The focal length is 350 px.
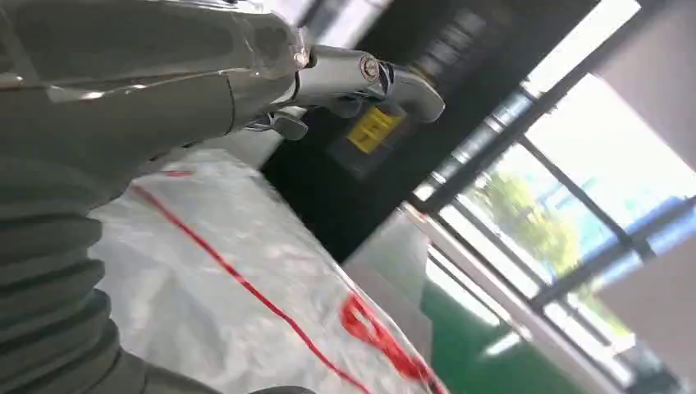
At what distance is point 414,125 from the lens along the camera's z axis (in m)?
0.306
